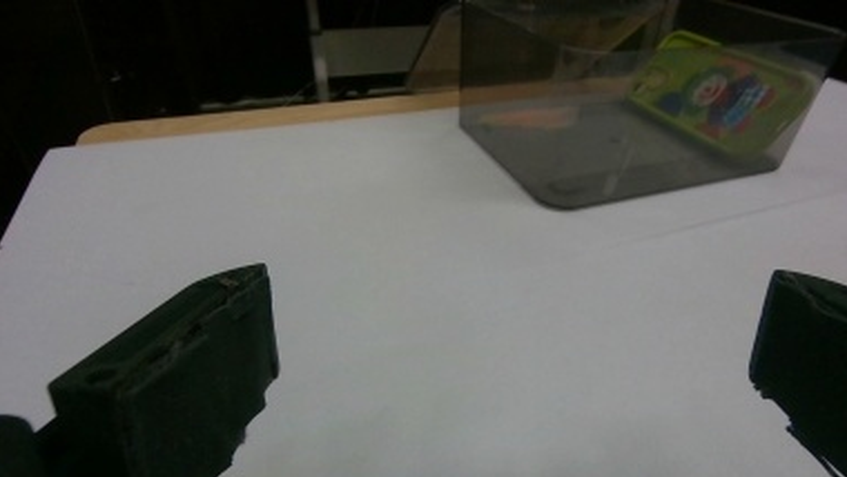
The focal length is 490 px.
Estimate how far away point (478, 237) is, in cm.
28.7
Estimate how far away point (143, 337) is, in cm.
6.2
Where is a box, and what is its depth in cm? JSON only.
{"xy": [636, 96], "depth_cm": 27.8}
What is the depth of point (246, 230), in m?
0.280
